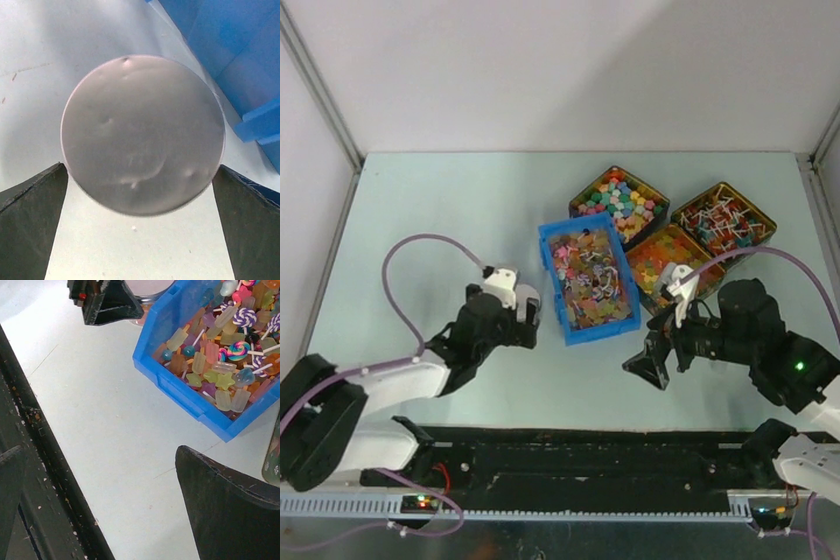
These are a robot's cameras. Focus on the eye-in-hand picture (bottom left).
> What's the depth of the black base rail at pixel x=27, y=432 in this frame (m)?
about 0.358 m
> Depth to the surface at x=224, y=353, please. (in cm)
about 32.7 cm
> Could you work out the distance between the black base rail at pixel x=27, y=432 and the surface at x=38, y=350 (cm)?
about 13.8 cm
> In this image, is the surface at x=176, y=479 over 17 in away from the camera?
no
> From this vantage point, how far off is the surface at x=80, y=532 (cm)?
about 32.6 cm
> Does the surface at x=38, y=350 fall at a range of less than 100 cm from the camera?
yes
